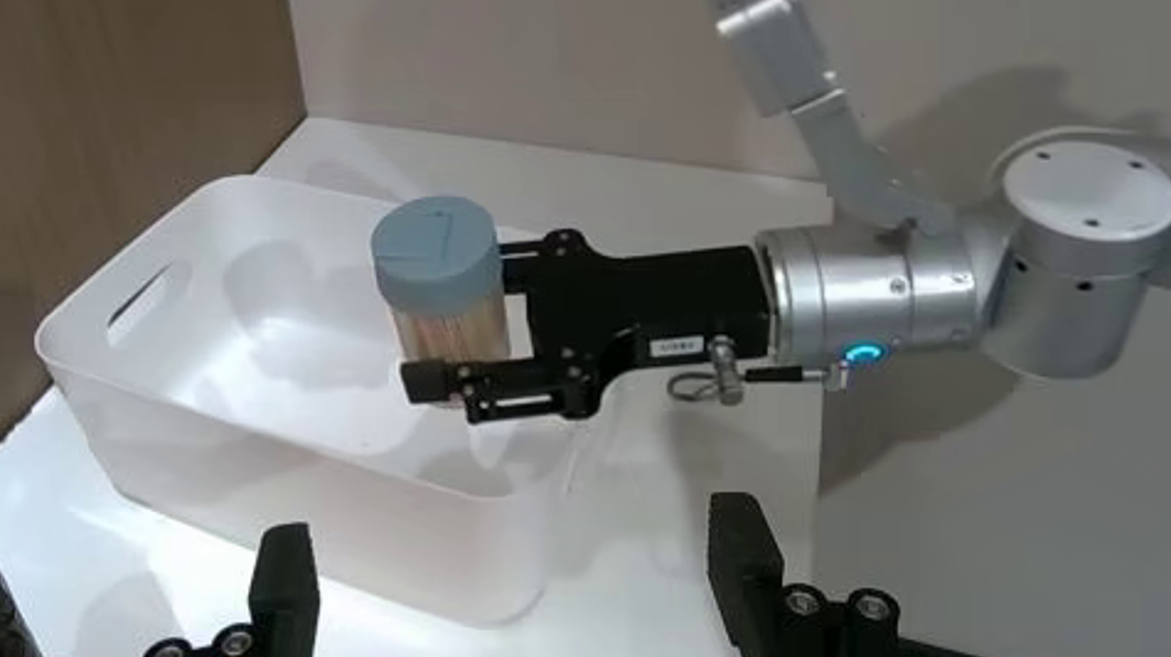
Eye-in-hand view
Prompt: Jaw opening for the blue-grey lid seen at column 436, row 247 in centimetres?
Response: ~4.9 cm.

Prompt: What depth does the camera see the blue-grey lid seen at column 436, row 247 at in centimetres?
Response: ~38.7 cm.

